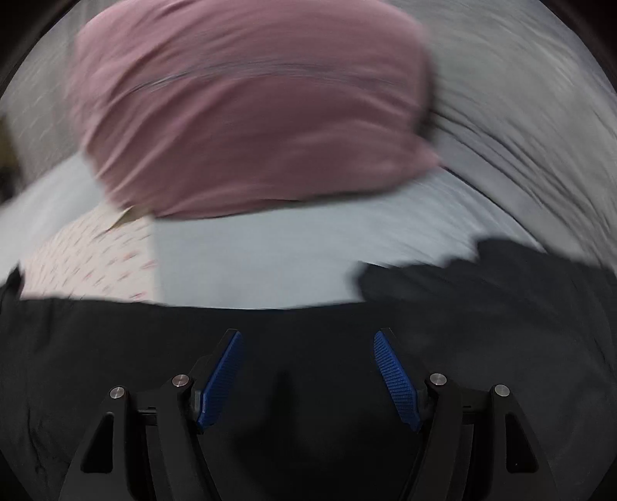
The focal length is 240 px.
Depth estimate for the spot at pixel (402, 220), please. In meters, please. Just the number.

0.311

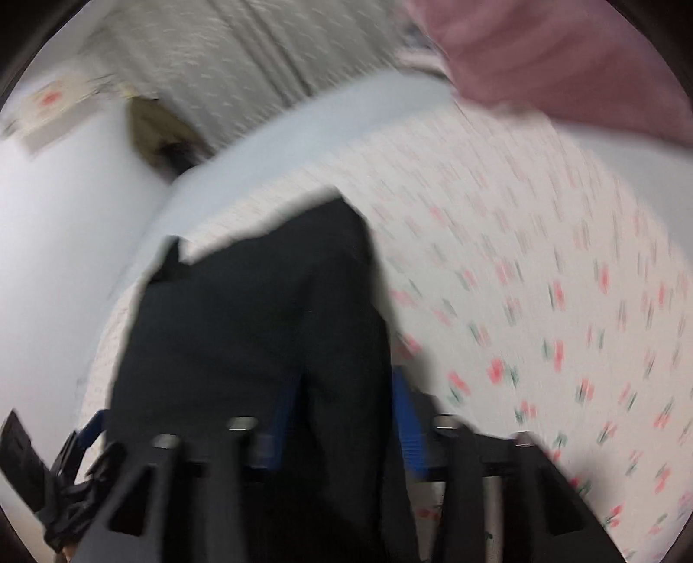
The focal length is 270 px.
Depth estimate for the spot at pixel (236, 333), please. In meters, please. Just the number.

0.205

